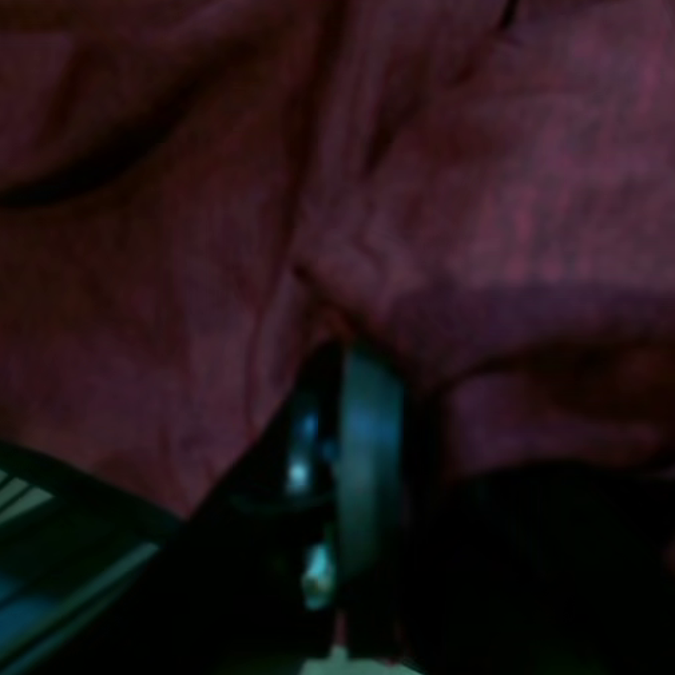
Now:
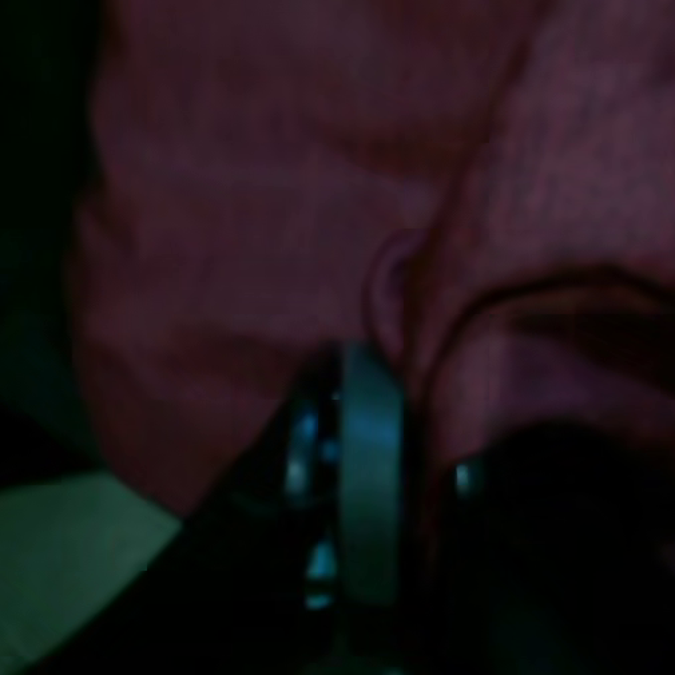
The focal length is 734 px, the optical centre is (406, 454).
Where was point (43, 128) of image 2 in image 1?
out of view
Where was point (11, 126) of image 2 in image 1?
out of view
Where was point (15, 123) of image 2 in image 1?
out of view
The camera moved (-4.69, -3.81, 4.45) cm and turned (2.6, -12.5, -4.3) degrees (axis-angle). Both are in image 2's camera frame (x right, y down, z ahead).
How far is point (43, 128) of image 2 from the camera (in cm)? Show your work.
Same point in image 1: out of view, so can't triangulate
Depth: about 23.0 cm
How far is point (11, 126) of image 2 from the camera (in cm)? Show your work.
Same point in image 1: out of view, so can't triangulate
Depth: about 23.8 cm
